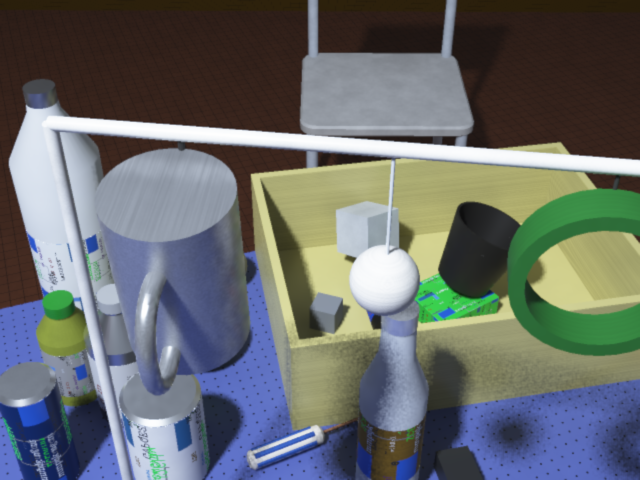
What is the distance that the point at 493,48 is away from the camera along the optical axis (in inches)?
138.95

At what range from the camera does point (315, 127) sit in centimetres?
213.7

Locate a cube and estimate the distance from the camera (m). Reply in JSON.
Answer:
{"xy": [365, 227], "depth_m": 1.015}

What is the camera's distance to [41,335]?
857mm

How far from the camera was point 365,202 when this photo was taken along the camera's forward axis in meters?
1.075

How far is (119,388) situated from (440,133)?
1.450 metres

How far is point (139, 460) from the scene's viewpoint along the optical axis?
79.0cm

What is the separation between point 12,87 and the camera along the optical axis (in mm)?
3251

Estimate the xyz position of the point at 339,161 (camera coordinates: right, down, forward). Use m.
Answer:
(0.065, -0.262, 2.853)

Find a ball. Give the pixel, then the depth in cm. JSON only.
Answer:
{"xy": [384, 280], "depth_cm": 46.2}

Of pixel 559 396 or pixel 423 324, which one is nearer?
pixel 423 324

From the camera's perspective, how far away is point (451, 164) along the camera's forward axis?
1.076 metres

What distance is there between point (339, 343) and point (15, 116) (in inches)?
101.60

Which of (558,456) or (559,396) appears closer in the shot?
(558,456)

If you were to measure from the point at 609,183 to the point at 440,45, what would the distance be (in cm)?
109.9

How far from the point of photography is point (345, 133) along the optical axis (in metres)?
2.144

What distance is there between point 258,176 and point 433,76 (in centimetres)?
141.7

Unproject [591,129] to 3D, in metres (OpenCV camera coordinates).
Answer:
(0.958, -0.390, 3.022)

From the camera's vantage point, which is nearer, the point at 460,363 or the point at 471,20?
the point at 460,363
